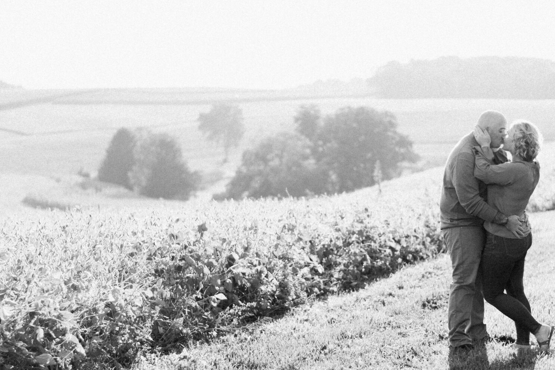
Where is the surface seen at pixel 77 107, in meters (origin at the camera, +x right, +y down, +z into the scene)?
(-9.50, -3.66, 30.50)

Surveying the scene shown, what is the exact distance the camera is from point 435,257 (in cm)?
1123

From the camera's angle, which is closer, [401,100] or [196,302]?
[196,302]

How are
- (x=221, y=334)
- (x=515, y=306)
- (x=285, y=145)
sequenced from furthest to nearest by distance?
(x=285, y=145)
(x=221, y=334)
(x=515, y=306)

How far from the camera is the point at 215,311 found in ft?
24.2

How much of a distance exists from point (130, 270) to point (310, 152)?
121 ft

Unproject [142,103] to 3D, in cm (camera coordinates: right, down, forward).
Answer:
(-822, -498, 3907)

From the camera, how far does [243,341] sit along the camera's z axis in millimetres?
6820

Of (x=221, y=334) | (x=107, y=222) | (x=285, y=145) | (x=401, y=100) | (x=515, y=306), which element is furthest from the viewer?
(x=401, y=100)

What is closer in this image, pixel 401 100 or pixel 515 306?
pixel 515 306

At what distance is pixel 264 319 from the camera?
7.68 meters

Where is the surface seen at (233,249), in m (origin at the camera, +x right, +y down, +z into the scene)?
(-0.56, 0.83, 8.04)

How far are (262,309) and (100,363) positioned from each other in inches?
95.3

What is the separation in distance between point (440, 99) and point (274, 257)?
53.6 metres

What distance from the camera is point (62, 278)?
19.3 ft

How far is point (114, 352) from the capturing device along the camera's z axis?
6121 millimetres

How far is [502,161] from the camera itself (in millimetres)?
6178

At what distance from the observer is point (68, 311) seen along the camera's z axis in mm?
5499

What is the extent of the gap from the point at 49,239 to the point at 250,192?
101 feet

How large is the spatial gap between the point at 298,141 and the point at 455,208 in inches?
1470

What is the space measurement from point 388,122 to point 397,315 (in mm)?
38898

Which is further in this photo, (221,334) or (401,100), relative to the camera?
(401,100)

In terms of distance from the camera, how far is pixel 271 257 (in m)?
8.48
